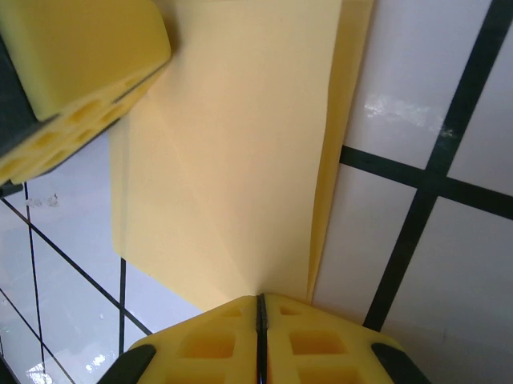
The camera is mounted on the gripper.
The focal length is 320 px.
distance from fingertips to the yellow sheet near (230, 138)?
About 0.051 metres

